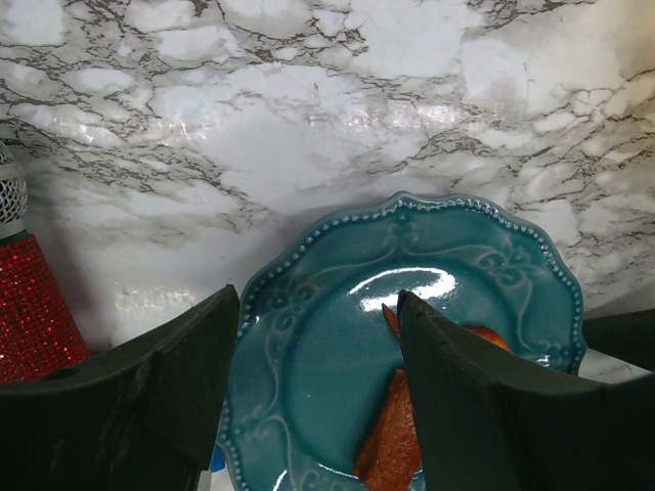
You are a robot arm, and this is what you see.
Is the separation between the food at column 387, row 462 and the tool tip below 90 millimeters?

No

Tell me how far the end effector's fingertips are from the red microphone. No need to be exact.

107 millimeters

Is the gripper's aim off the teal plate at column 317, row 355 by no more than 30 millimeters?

No

